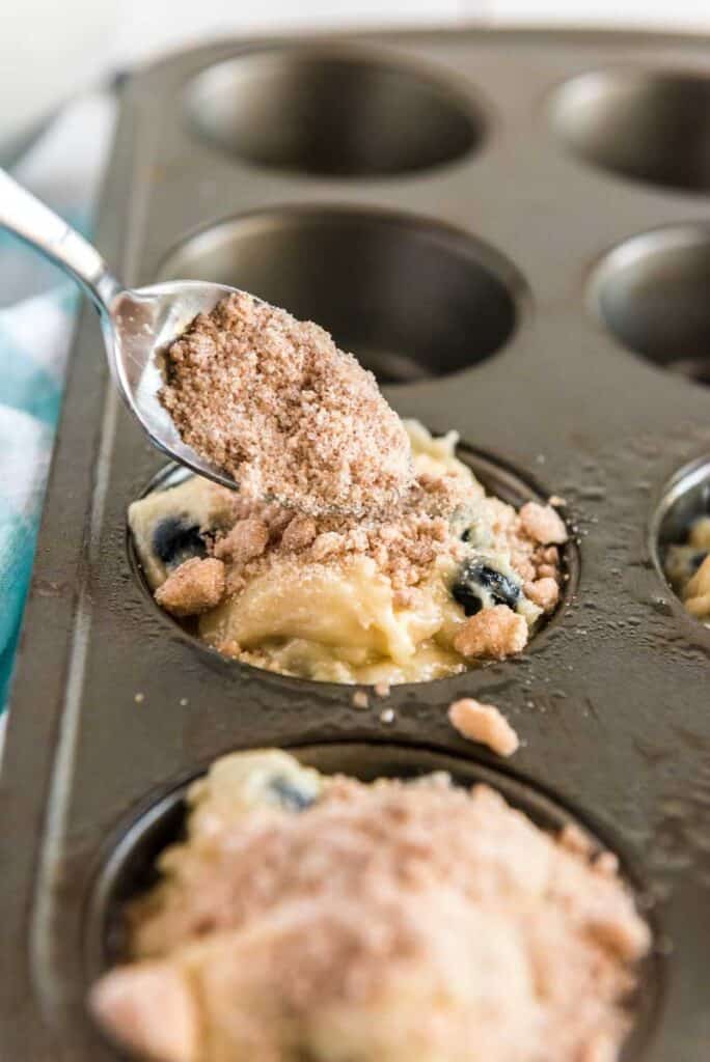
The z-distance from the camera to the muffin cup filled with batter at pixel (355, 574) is 31.1 centimetres.
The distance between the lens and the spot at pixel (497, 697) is 30.0 centimetres.
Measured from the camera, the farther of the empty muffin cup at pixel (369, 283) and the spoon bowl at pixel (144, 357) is the empty muffin cup.
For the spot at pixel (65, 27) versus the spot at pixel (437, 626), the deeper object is the spot at pixel (65, 27).
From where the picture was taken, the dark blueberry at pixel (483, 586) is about 31.8 centimetres away.
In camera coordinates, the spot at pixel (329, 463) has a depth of 31.0 centimetres.
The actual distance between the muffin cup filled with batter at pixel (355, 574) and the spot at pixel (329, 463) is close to 1.7 centimetres.
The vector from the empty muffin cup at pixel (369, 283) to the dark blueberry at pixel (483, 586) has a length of 12.8 centimetres.
